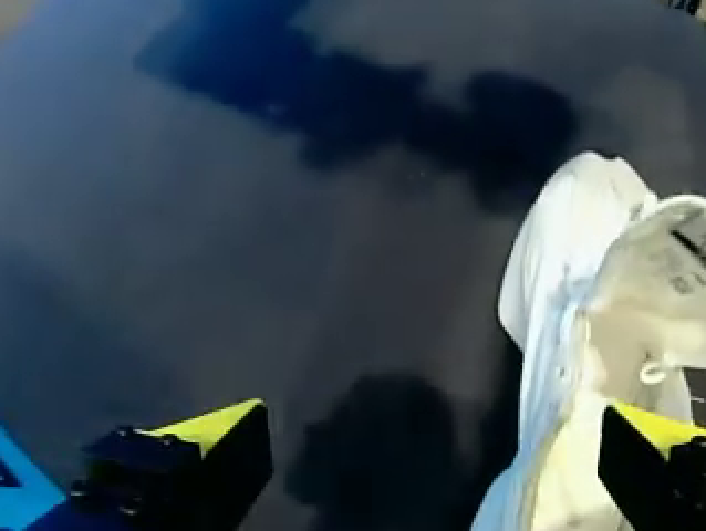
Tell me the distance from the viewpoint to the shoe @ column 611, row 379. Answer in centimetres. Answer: 18 cm
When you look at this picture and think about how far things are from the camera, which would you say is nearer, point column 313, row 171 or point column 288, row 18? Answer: Point column 313, row 171
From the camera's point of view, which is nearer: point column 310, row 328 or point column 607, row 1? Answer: Point column 310, row 328
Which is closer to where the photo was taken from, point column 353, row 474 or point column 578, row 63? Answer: Point column 353, row 474
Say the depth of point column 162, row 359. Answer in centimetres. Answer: 31 cm
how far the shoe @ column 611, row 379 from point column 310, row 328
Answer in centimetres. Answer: 19 cm
